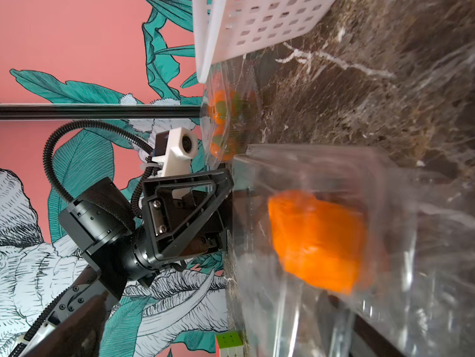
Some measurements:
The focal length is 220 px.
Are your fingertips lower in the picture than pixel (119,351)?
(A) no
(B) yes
A
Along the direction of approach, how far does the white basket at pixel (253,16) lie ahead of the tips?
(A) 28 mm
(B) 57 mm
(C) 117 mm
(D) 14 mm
C
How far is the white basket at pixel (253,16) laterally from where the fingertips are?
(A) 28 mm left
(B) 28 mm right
B
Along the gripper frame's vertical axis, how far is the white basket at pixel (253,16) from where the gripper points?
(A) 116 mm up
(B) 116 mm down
A
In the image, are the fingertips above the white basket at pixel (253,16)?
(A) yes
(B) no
B
